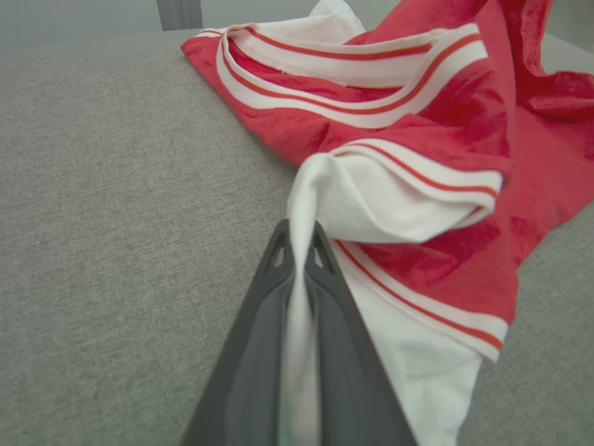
the point at (556, 209) observed depth: 0.163 meters.
the point at (98, 121) compared to the point at (58, 197), nearer: The point at (58, 197).
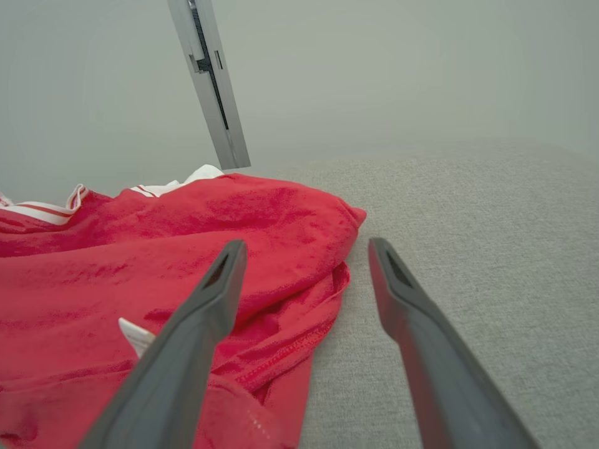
the point at (115, 338) observed depth: 0.186 meters.
the point at (20, 282) compared to the point at (171, 74), nearer: The point at (20, 282).
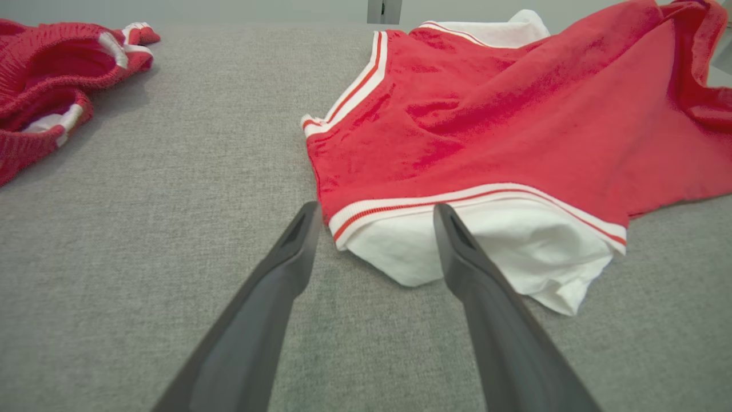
the point at (651, 189) observed depth: 0.166 meters.
the point at (213, 269) compared to the point at (649, 234), nearer: The point at (213, 269).
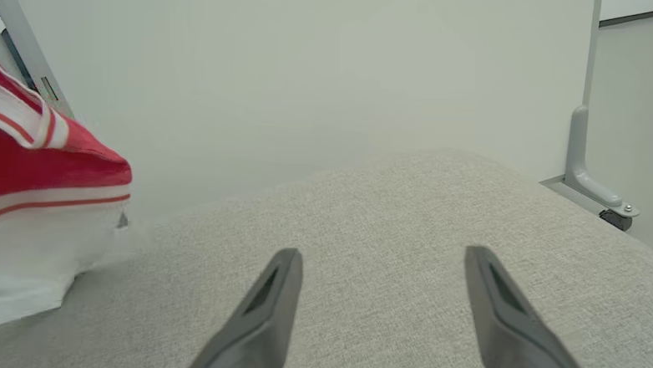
the point at (262, 300) observed depth: 0.090 meters.
the point at (503, 16) compared to the point at (650, 277), nearer: The point at (650, 277).
